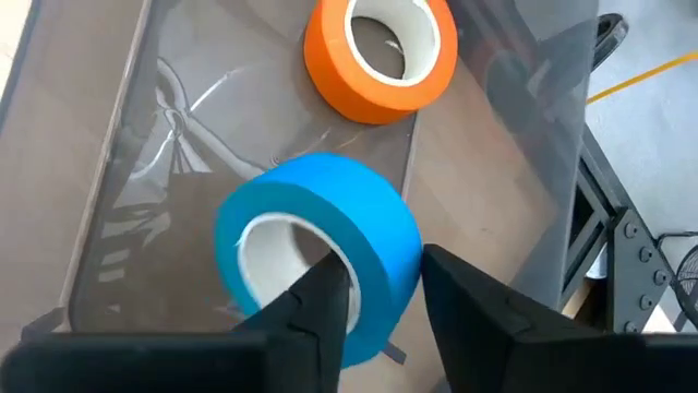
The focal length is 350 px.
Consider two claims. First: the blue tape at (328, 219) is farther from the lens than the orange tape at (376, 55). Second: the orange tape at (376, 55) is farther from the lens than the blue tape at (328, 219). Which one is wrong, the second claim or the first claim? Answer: the first claim
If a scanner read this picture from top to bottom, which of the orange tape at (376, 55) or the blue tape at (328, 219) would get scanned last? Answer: the blue tape
